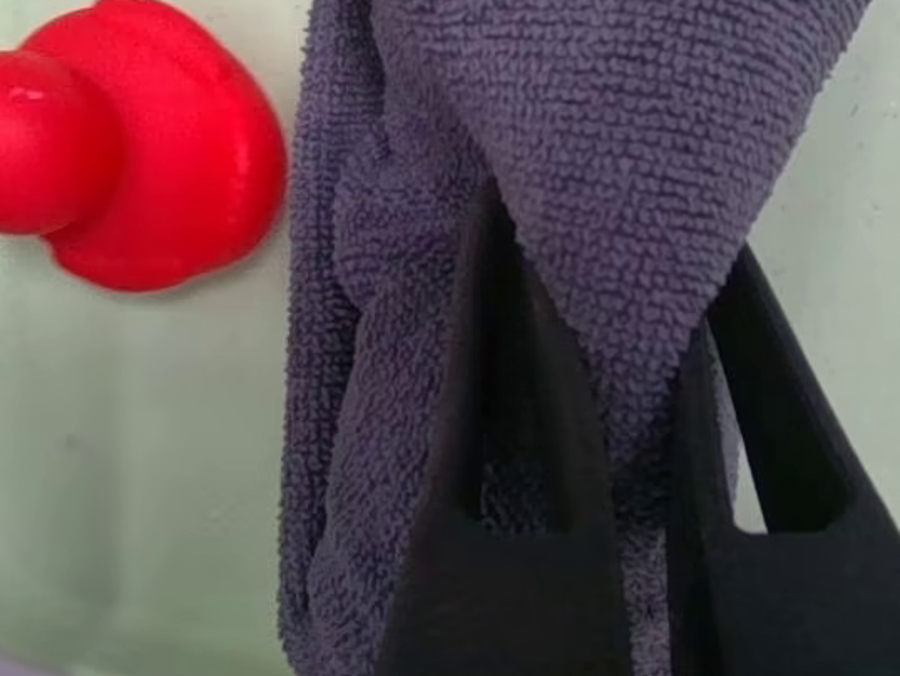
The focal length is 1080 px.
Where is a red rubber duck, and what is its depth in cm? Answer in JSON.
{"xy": [94, 134], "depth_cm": 15.4}
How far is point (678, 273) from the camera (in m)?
0.099
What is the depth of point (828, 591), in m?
0.075
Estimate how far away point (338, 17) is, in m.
0.122
